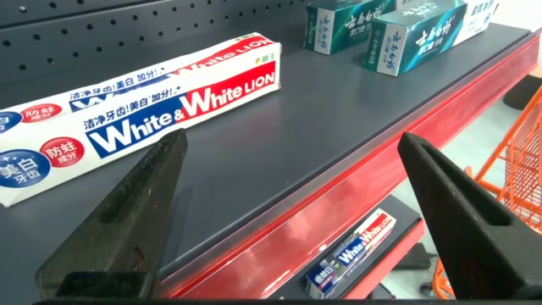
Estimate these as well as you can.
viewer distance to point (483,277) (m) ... 0.076
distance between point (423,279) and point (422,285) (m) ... 0.028
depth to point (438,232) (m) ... 0.098
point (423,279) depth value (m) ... 1.109
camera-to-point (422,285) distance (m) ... 1.089
